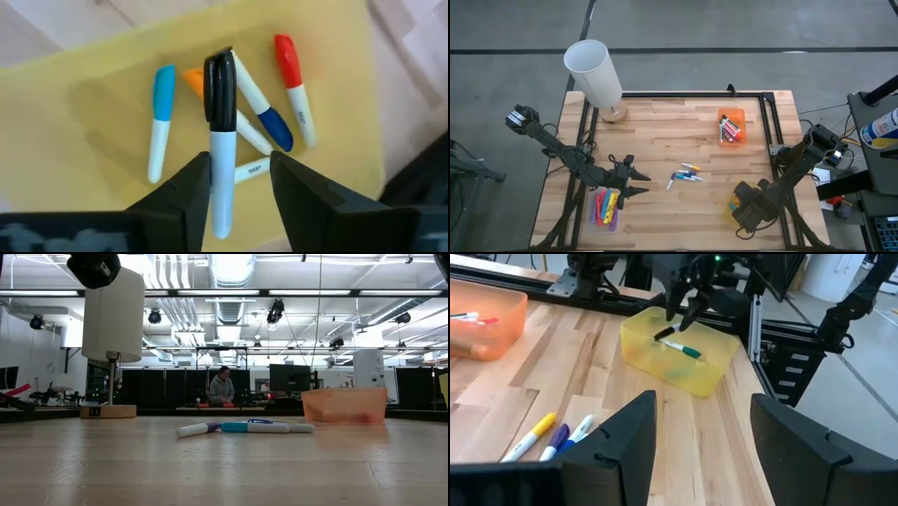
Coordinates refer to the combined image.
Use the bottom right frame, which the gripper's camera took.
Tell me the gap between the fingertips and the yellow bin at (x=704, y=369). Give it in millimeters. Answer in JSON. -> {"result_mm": 347}
